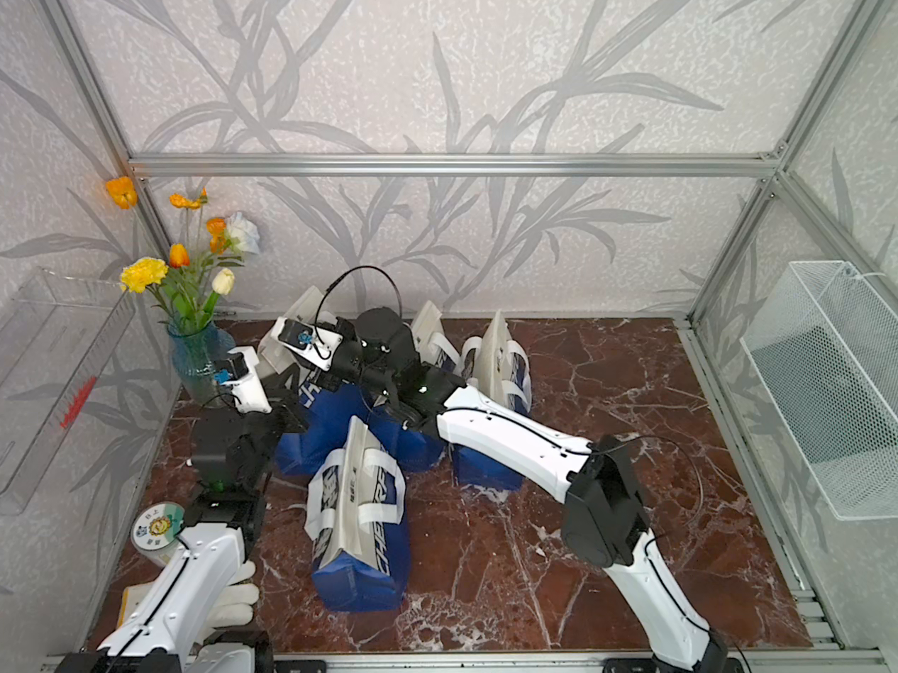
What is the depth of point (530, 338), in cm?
120.0
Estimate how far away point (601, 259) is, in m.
1.162
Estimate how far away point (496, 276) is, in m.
1.196
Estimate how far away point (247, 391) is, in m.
0.688
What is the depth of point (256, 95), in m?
0.885
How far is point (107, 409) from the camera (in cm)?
94.2
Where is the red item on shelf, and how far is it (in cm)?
(85, 391), 70.1 cm
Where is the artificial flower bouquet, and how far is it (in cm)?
(186, 288), 95.0 cm
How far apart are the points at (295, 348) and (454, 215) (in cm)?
54.6
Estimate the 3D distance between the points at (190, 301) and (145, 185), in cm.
24.1
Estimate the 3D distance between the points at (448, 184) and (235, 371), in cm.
58.0
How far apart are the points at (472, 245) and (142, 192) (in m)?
0.653
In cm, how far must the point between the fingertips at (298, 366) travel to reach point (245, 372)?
11.8
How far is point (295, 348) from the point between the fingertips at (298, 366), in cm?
13.1
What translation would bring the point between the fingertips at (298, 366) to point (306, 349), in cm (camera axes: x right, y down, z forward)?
4.1, -2.3, -12.6
